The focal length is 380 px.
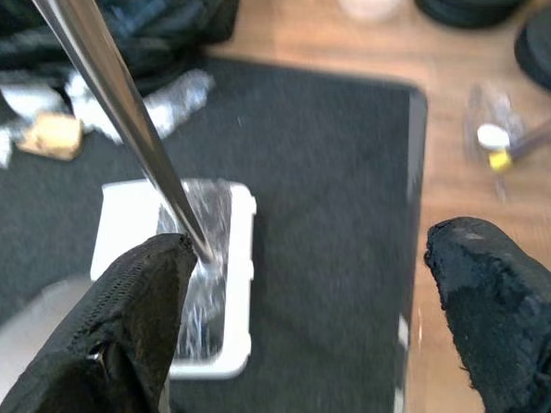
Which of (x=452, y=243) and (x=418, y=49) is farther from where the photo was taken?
(x=418, y=49)

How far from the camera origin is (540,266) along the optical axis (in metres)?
0.072

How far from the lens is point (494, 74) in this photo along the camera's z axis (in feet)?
2.273

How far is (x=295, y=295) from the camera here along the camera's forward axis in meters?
0.534

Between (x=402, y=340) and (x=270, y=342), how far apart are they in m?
0.177

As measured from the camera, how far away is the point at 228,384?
49.3 centimetres

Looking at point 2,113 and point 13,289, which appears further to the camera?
point 2,113

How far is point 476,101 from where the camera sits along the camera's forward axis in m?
0.664

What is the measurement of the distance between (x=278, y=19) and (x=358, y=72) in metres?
0.205

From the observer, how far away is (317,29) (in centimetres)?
74.2

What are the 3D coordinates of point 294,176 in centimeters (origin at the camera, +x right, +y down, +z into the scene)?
(3.1, -4.8, 60.4)

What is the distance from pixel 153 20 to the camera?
1.757 feet

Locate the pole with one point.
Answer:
(120, 109)

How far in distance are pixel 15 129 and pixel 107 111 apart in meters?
0.575

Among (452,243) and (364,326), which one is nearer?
(452,243)

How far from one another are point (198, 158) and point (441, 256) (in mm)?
553

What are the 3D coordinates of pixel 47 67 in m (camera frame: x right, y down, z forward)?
(-0.354, -0.217, 0.583)

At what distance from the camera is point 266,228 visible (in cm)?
57.0
